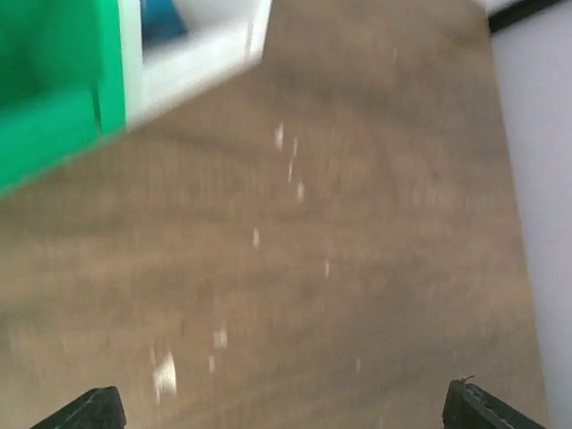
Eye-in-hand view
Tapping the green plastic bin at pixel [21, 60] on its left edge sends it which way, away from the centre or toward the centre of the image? toward the centre
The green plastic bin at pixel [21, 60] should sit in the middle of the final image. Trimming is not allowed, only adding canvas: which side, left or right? left
